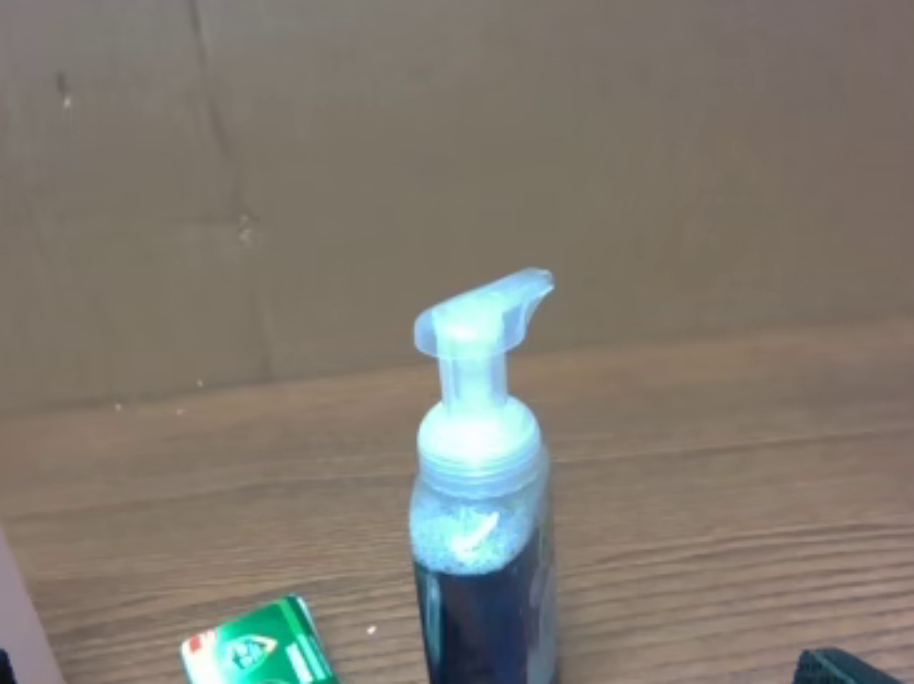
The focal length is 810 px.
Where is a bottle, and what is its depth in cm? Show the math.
Location: (483, 503)
Edges: (410, 518), (550, 517)
Size in pixels = sqrt((550 - 410)^2 + (518 - 517)^2) = 140 px
Physical size ≈ 4.9 cm
Depth = focal length * physical size / size in pixels = 810 * 4.9 / 140 = 28.4 cm
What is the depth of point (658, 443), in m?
0.492
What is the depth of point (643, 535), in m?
0.413
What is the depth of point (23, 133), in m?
0.558
